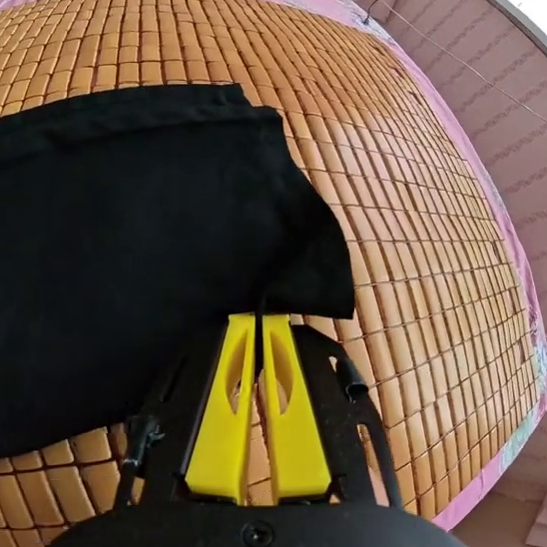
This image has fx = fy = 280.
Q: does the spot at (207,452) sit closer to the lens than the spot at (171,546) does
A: No
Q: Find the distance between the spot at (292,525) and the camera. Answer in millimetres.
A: Roughly 38mm
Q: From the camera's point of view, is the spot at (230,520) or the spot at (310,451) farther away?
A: The spot at (310,451)
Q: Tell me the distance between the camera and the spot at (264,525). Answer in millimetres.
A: Roughly 39mm
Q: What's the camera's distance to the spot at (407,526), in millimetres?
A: Roughly 37mm
